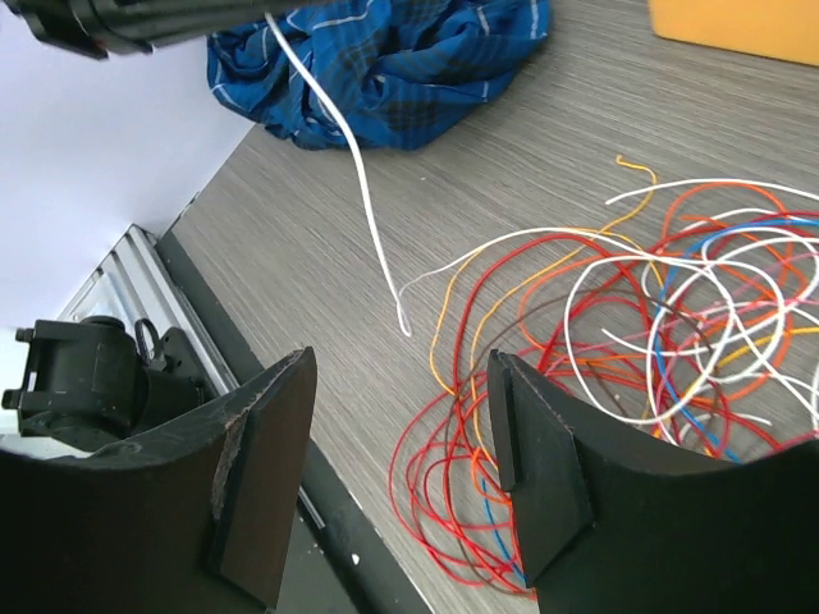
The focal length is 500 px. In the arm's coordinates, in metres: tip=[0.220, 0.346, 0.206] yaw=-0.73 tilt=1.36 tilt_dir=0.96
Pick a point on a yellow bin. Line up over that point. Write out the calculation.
Yellow bin: at (774, 28)
Going straight down, the gripper lands at: (559, 458)
Gap right in the picture ≈ 0.166 m
Gap up in the picture ≈ 0.229 m
Picture right, in the arm's axes = (cos(yaw), sin(yaw)) = (cos(-0.73), sin(-0.73)) = (0.745, -0.667)
Picture up, in the arm's axes = (-sin(yaw), cos(yaw)) = (0.667, 0.745)
Move = gap right * picture right + gap up * picture up = 0.166 * (0.745, -0.667) + 0.229 * (0.667, 0.745) = (0.276, 0.060) m
New position = tip + move = (0.220, 0.346) + (0.276, 0.060) = (0.496, 0.406) m
Length of the move = sqrt(0.276^2 + 0.060^2) = 0.282 m
Lined up to begin with (within 0.02 m)? 0.282 >= 0.02, so no
